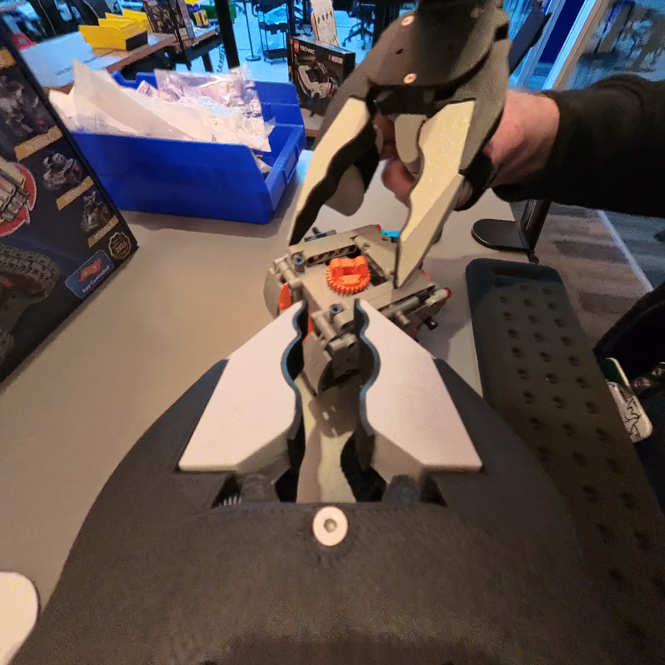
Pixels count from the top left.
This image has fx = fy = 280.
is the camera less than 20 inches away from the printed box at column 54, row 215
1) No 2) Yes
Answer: 2) Yes
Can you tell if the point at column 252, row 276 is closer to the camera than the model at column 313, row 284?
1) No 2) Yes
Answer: 1) No
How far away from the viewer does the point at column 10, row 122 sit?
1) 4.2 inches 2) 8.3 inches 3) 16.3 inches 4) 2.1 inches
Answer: 2) 8.3 inches
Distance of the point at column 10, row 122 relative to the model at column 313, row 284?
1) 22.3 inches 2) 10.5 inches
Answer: 2) 10.5 inches
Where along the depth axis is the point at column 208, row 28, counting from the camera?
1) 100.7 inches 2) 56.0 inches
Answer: 1) 100.7 inches
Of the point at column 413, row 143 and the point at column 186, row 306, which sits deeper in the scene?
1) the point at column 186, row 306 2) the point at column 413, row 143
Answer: 1) the point at column 186, row 306
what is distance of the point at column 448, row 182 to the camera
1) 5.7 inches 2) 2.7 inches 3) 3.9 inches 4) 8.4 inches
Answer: 1) 5.7 inches
